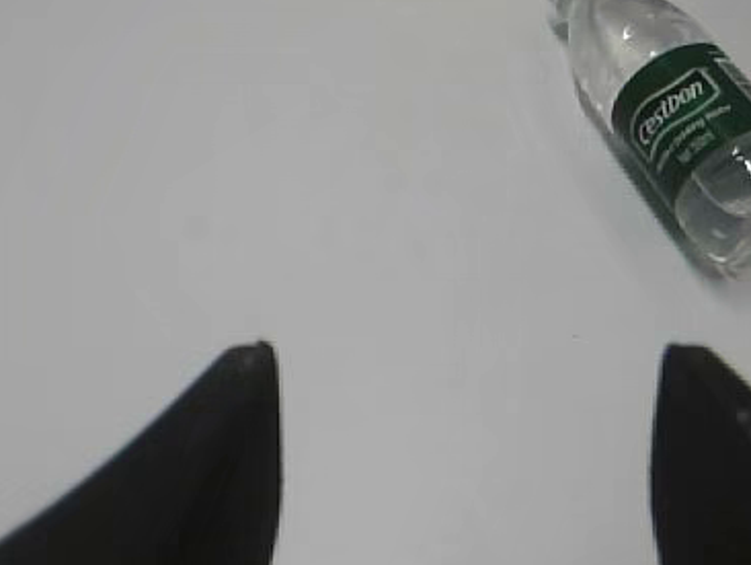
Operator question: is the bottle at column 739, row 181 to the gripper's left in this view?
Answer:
no
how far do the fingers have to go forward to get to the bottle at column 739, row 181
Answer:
0.262 m more.
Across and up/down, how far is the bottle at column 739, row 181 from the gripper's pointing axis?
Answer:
It's 0.112 m right and 0.080 m down.
